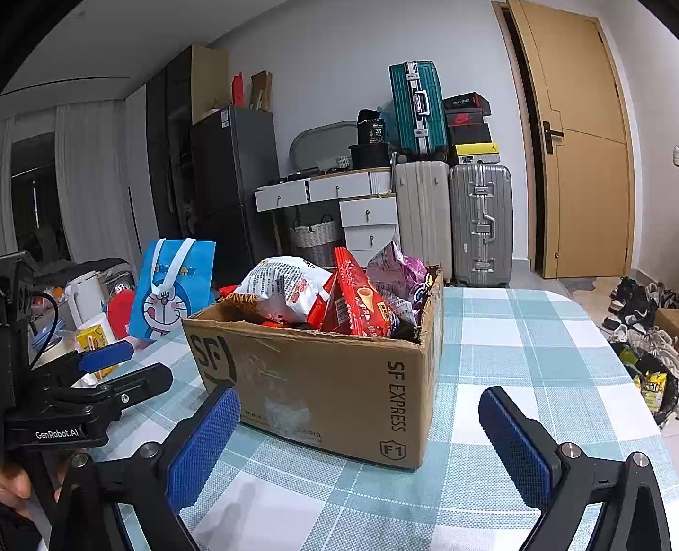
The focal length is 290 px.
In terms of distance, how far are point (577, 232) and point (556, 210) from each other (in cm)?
25.5

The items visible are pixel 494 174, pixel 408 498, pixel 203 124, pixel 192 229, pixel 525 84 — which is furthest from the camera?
pixel 192 229

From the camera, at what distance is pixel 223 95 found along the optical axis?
7.867 ft

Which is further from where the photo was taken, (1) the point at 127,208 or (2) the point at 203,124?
(1) the point at 127,208

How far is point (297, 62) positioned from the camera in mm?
2137

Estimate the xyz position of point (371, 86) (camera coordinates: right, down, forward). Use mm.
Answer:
(224, -1539, 1979)

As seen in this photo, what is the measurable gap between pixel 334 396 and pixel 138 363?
1.230ft

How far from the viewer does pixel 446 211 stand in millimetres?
1550

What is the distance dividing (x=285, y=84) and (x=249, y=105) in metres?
0.40

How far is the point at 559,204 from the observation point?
1.56 m

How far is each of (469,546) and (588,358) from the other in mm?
250

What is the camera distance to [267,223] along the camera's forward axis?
2325 millimetres

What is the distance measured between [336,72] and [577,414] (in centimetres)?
265.5

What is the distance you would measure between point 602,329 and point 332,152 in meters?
2.16

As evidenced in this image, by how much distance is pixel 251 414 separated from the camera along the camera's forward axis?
8.26 inches

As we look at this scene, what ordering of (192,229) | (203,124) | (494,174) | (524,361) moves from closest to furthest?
(524,361)
(494,174)
(203,124)
(192,229)

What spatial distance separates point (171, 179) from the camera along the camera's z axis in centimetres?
264.1

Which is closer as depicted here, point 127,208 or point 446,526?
point 446,526

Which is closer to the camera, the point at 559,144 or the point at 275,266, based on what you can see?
the point at 275,266

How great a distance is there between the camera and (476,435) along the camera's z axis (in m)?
0.18

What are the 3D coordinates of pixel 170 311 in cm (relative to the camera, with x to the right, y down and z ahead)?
(-38.5, 7.1, 57.7)

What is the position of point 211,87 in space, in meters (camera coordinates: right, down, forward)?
(-1.307, -1.935, 2.283)

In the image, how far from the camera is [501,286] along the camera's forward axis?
1.52 m
